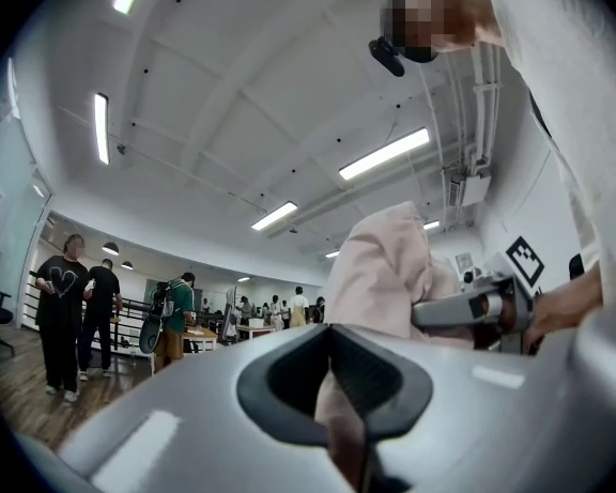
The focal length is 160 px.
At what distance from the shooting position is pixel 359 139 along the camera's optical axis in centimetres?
223.5

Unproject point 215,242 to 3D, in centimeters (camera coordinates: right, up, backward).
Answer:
(-222.2, 9.4, -364.0)

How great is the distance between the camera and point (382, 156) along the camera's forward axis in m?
1.66

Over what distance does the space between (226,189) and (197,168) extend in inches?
30.73

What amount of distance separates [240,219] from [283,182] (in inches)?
73.57

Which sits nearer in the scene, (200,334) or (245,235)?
(200,334)

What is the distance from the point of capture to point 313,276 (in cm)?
580.3

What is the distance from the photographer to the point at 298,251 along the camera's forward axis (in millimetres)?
5621

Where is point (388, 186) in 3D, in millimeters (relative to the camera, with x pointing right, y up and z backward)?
(1677, 1263, -3001)

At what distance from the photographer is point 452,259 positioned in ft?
11.72

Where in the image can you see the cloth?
[349, 430]

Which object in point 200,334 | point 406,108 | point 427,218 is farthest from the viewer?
point 427,218

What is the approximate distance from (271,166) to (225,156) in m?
0.88

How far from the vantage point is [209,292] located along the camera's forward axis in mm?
5647

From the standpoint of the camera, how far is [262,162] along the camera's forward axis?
275.5 cm

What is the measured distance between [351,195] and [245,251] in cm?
301.0

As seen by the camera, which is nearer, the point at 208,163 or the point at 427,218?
the point at 208,163

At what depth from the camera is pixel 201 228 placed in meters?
3.45
